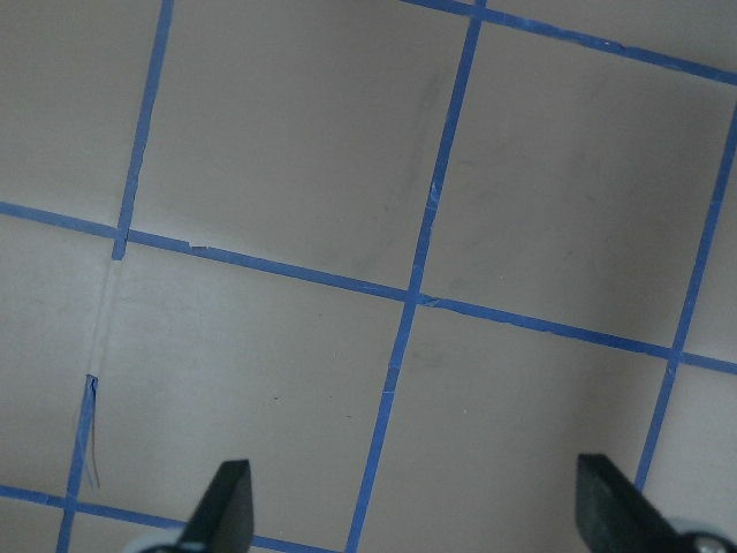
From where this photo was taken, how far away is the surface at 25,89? about 42.4 cm
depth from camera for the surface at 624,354 about 46.5 cm
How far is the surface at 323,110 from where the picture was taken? about 43.5 cm
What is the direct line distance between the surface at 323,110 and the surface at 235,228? about 12.1 cm
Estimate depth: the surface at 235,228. about 44.2 cm
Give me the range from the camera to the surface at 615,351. about 46.4 cm
